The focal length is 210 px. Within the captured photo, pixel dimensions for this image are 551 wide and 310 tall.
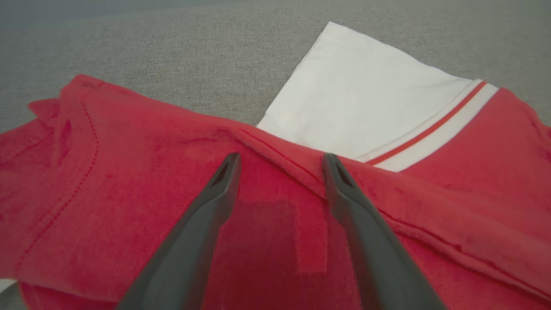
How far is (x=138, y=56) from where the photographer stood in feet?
0.445

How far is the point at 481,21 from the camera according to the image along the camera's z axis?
15.8 centimetres

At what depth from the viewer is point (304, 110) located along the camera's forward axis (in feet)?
0.416

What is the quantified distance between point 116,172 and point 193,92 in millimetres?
60

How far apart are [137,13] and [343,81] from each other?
158 millimetres

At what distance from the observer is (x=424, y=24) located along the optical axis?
0.155 metres

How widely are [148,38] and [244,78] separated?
7.6 cm

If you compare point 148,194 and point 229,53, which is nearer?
point 148,194

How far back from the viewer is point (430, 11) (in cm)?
16.0

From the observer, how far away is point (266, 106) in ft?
0.411

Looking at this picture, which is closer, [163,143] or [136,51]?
[163,143]

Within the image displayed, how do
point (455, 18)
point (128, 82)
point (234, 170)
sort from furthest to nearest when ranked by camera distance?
point (455, 18) → point (128, 82) → point (234, 170)

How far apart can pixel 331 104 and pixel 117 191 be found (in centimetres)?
12.5

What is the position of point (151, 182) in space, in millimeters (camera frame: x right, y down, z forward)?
(-62, 17, 104)

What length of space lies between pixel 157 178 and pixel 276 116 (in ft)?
0.235

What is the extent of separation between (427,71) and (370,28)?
0.166ft

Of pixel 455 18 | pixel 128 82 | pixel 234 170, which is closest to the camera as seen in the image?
pixel 234 170

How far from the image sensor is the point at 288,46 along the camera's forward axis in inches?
5.62

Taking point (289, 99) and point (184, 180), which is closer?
point (184, 180)

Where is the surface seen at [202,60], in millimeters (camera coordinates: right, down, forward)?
(-47, -57, 136)

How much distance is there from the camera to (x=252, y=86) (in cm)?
13.0

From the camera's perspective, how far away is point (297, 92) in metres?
0.131

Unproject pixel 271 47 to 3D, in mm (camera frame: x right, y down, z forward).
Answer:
(-3, -69, 142)
